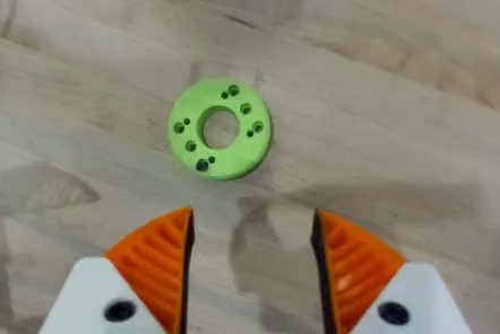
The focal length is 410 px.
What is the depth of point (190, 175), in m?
0.378
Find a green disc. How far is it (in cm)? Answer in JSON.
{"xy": [215, 95], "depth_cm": 35.6}
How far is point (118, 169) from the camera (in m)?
0.384
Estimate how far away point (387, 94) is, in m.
0.362
